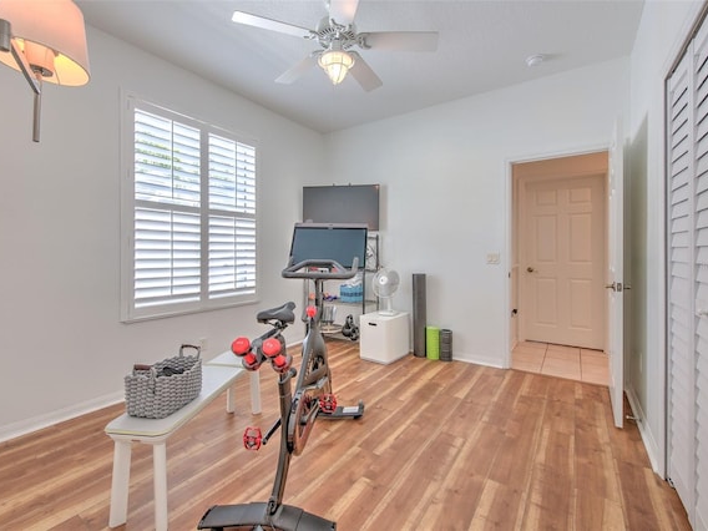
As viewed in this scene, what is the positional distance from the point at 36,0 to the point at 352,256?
2215 millimetres

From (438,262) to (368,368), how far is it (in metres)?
1.42

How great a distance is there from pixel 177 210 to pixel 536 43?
10.6 ft

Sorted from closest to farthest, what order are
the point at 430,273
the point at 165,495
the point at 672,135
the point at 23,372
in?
1. the point at 165,495
2. the point at 672,135
3. the point at 23,372
4. the point at 430,273

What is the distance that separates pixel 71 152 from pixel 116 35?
0.98 m

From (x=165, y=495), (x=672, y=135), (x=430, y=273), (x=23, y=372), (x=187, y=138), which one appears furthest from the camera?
(x=430, y=273)

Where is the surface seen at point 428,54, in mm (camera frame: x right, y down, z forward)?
(607, -1751, 2837)

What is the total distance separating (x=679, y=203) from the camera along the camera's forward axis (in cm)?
157

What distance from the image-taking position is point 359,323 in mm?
4118

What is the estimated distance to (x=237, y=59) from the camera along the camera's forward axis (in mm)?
2855

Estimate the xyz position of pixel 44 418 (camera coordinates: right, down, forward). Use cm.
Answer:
(-207, 102, 220)

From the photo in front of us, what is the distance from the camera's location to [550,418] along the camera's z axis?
7.98ft

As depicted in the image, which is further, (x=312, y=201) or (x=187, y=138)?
(x=312, y=201)

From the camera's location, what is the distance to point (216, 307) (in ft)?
10.8

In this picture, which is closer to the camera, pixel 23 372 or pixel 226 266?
pixel 23 372

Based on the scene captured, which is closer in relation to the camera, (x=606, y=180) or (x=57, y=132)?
(x=57, y=132)

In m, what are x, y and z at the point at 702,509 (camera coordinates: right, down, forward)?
(1.30, 0.91, 1.31)

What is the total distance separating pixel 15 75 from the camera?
2.09 metres

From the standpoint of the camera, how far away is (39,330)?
218cm

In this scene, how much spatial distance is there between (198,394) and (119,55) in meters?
2.63

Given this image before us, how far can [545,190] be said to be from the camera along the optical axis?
448 cm

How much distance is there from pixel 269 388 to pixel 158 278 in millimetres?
1326

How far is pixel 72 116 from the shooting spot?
91.3 inches
